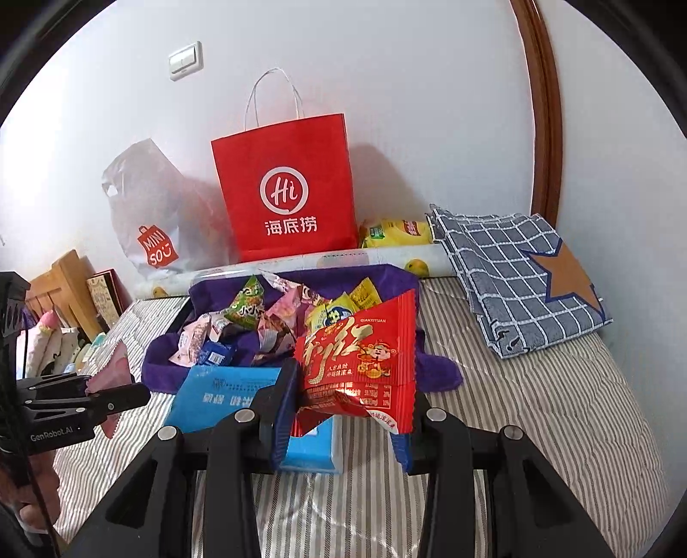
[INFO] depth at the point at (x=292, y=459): 6 in
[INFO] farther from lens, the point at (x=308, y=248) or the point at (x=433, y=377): The point at (x=308, y=248)
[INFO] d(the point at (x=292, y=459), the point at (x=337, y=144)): 16 in
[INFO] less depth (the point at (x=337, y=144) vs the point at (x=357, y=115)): The point at (x=337, y=144)
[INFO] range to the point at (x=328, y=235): 17 in
